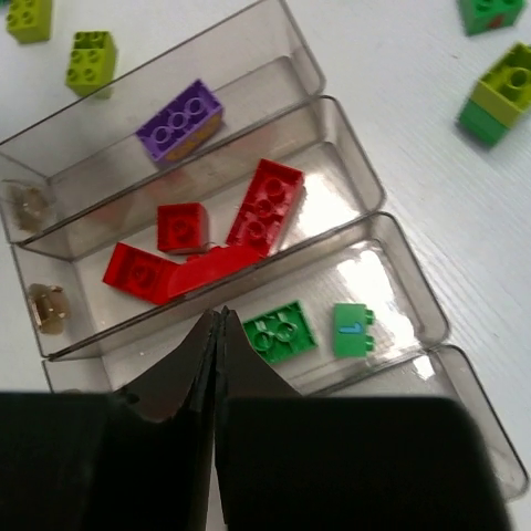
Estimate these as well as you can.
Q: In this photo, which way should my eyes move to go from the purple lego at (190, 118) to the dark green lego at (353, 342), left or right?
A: Right.
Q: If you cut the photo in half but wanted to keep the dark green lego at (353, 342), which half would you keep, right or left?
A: Right.
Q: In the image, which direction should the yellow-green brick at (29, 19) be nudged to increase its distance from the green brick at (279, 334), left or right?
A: Left.
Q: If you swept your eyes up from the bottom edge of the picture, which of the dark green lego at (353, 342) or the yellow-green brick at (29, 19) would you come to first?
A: The dark green lego.
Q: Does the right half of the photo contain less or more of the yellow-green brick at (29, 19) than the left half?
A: Less.
